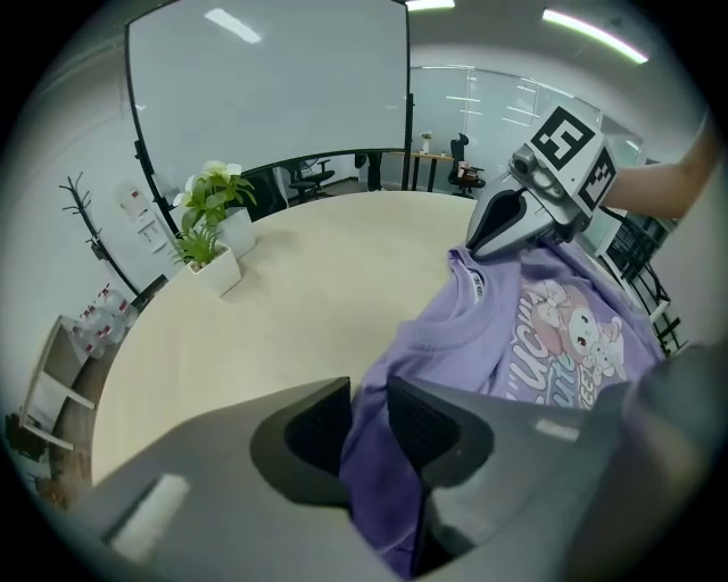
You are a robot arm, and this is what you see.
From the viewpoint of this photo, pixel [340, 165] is 3142 millimetres away.
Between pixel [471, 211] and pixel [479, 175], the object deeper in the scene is pixel [479, 175].
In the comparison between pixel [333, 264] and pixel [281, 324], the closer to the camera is pixel [281, 324].
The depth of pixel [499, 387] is 99 millimetres.
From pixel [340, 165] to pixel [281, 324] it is 4107 millimetres.
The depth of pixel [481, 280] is 166 millimetres.
